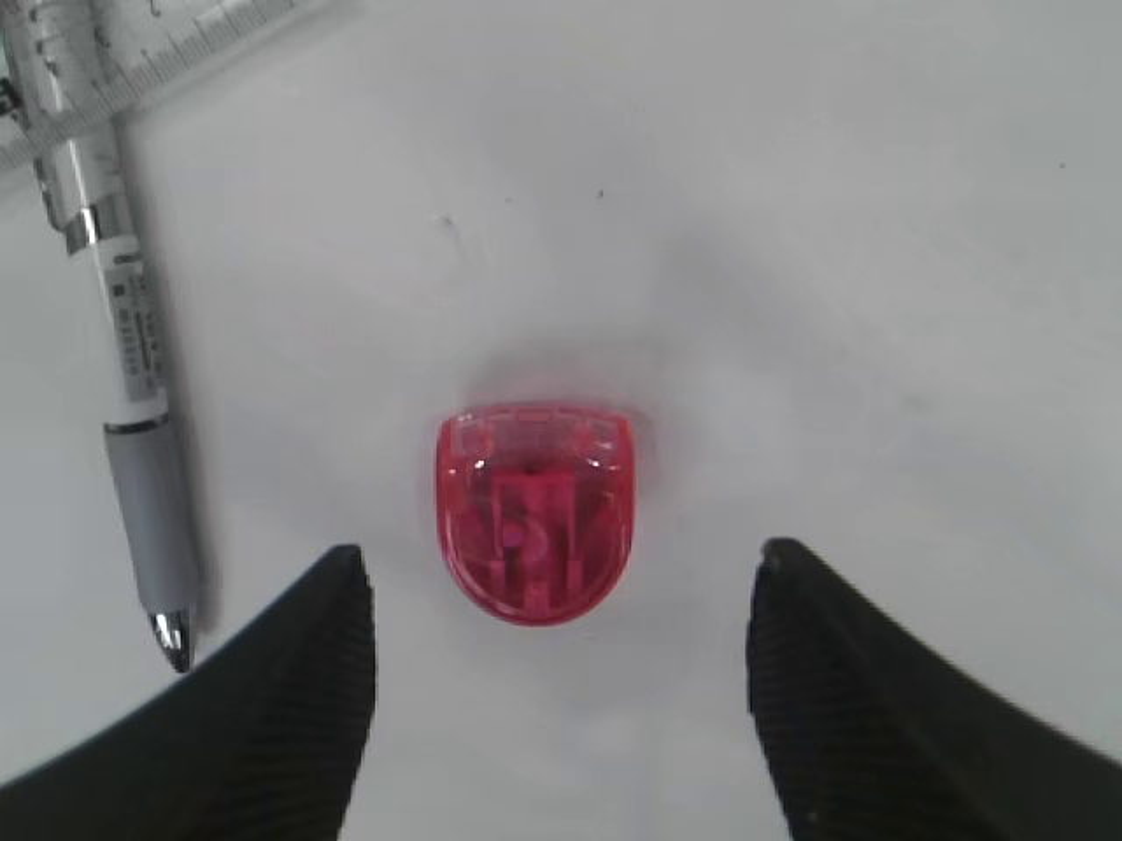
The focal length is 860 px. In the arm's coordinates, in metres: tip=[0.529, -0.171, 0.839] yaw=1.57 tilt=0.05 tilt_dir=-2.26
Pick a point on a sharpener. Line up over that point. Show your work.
Sharpener: at (533, 510)
Spot straight below the gripper: (559, 448)
Gap right in the picture ≈ -0.005 m
Gap up in the picture ≈ -0.011 m
Picture right, in the arm's axes = (cos(yaw), sin(yaw)) = (cos(1.57), sin(1.57)) = (0.001, 1.000)
Picture up, in the arm's axes = (-sin(yaw), cos(yaw)) = (-1.000, 0.001)
Move = gap right · picture right + gap up · picture up = -0.005 · (0.001, 1.000) + (-0.011) · (-1.000, 0.001) = (0.011, -0.005) m
New position = tip + move = (0.529, -0.171) + (0.011, -0.005) = (0.540, -0.176) m
Length of the move = √(0.011² + (-0.005)²) = 0.012 m
Lined up to begin with (within 0.02 m)? 0.012 < 0.02, so yes
